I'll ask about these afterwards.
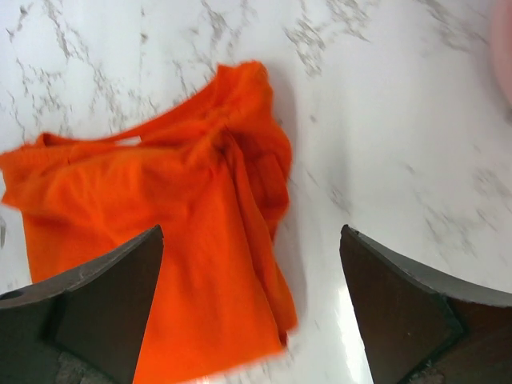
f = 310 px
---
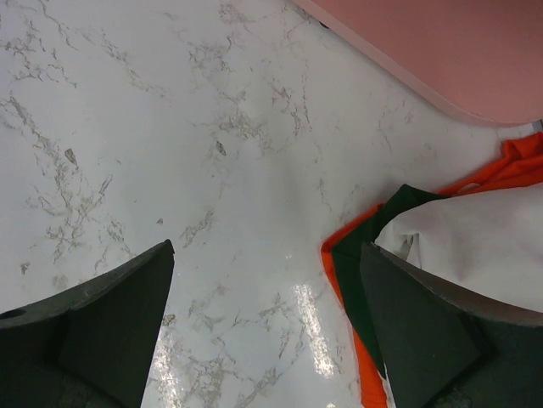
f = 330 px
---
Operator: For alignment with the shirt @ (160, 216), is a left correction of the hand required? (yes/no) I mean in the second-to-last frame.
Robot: Yes.
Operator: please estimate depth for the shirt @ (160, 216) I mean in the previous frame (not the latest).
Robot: I'd say 22.2 centimeters.
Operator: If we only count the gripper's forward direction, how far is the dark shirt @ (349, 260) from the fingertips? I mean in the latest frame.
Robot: Around 5.2 centimeters forward.
